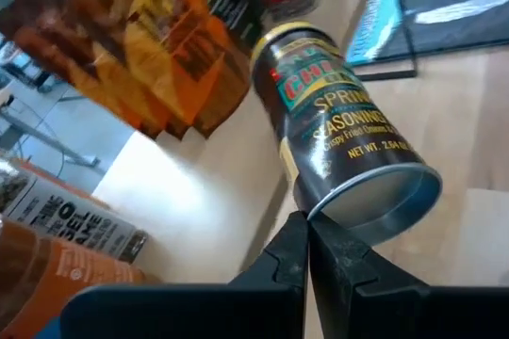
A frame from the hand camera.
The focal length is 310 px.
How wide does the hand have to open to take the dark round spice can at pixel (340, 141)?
4.1 centimetres
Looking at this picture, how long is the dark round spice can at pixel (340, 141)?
10.8 centimetres
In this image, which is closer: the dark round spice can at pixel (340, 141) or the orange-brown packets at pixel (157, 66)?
the dark round spice can
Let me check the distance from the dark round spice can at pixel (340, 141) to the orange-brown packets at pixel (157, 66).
14.0 centimetres
